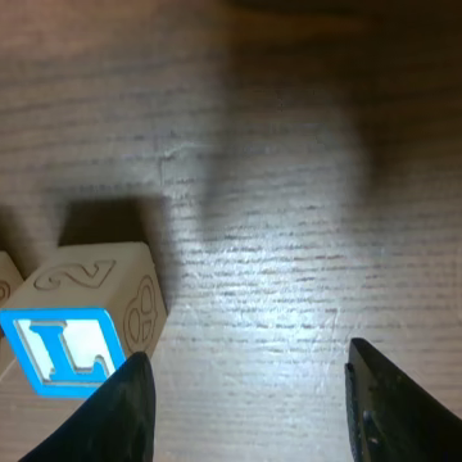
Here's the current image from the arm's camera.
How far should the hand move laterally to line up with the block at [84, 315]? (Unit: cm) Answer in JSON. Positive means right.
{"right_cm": -3.6}
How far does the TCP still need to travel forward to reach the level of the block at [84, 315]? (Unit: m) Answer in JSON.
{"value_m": 0.007}
